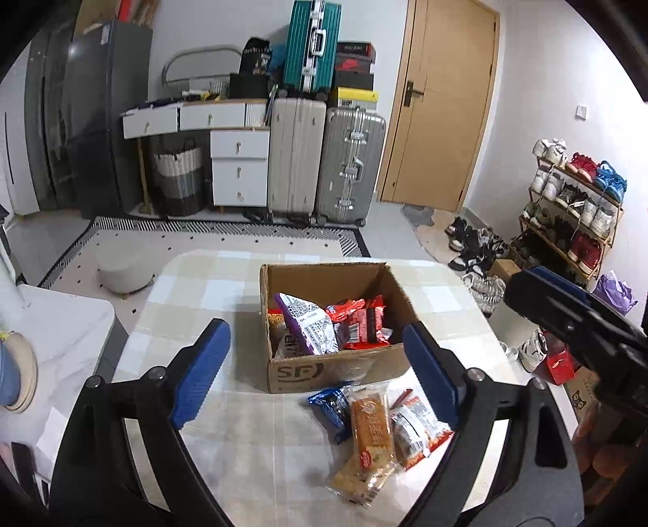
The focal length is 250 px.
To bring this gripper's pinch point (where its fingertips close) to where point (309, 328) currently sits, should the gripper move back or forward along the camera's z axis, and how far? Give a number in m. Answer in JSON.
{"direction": "forward", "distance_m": 0.153}

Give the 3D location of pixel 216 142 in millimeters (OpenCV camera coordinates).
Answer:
(-579, -651, 1266)

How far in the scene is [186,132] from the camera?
58.45 inches

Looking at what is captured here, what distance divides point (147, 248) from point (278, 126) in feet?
3.08

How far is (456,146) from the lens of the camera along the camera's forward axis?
6.297ft

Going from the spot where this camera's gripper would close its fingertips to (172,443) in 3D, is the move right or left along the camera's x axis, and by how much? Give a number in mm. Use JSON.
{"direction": "left", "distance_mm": 39}

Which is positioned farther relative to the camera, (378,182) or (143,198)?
(378,182)

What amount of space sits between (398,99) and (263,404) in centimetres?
211.6

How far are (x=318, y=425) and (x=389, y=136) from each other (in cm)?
206.1

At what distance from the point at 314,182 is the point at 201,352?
1.47m

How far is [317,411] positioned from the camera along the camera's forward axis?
0.967 ft

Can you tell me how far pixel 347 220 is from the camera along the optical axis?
1.64m

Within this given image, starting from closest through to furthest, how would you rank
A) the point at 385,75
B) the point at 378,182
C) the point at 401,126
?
the point at 385,75
the point at 401,126
the point at 378,182

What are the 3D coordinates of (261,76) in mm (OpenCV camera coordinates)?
(-311, -1013, 1130)

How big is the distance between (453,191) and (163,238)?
2.54m

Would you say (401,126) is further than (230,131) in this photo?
Yes

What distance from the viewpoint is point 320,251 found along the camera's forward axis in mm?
1369

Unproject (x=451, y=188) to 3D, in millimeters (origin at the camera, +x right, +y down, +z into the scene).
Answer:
(1353, -663, 2183)

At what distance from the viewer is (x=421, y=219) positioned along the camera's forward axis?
6.535 ft

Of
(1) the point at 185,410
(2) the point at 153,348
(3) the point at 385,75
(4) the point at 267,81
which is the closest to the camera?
(1) the point at 185,410

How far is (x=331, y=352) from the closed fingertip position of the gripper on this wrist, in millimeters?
165

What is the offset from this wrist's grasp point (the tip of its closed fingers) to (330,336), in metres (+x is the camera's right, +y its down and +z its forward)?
(0.017, 0.064, 0.162)

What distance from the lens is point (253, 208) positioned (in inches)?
63.04

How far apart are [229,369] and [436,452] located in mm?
329

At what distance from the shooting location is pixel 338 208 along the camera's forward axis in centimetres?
157.3

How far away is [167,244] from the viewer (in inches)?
49.80

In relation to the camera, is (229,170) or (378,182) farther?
(378,182)
